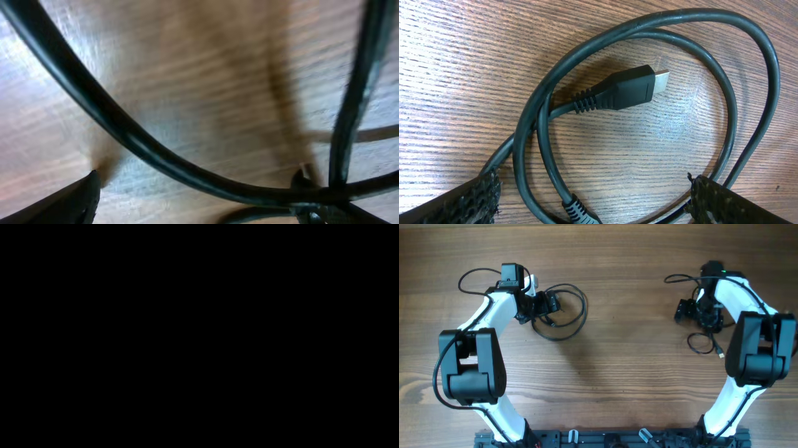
Ignoring sideways offset, the coil at <774, 81> is ahead of the fingertips along the tool axis by 6.8 cm.
Lining the jaws up with the coil at <774, 81> requires a translation of 12.6 cm right and 2.9 cm up.
